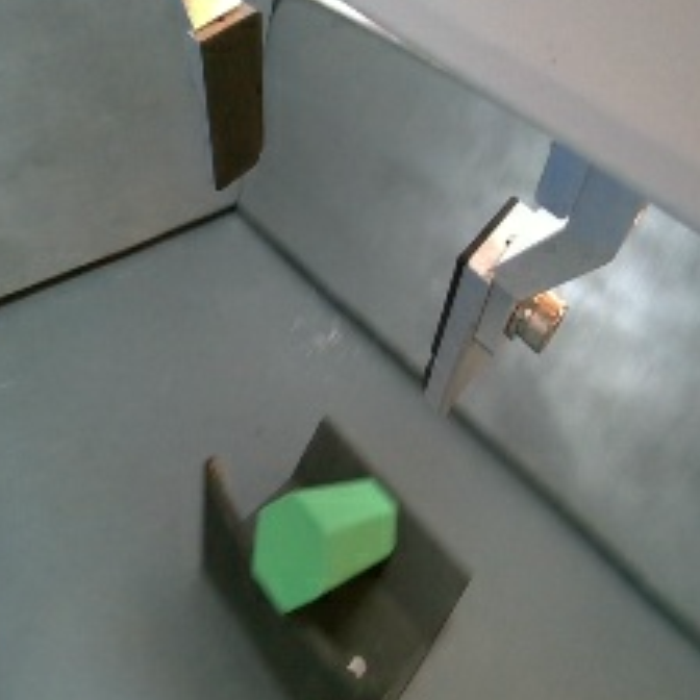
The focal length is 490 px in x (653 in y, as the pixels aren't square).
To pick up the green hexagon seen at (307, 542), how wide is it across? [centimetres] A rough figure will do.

5 centimetres

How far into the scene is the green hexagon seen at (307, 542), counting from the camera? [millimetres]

219 millimetres

